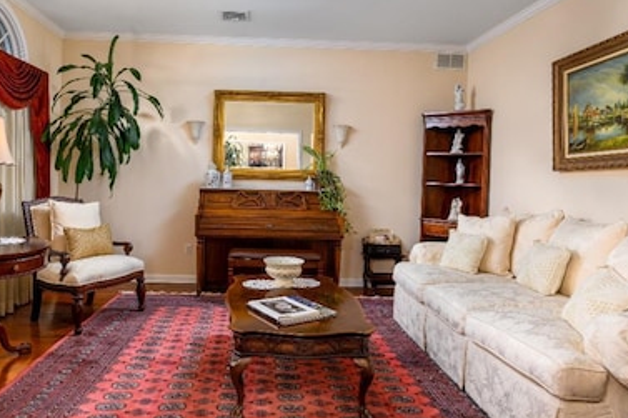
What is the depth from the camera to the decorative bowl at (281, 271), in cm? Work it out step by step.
Edge pixels: (264, 264), (303, 264)
Actual span across the line of sight ≈ 24.8 cm
Span in the image = 303 − 264 = 39 px
Focal length ≈ 500 px
Distance from the camera = focal length × actual span ÷ span in the image = 500 × 24.8 ÷ 39 = 317.9 cm
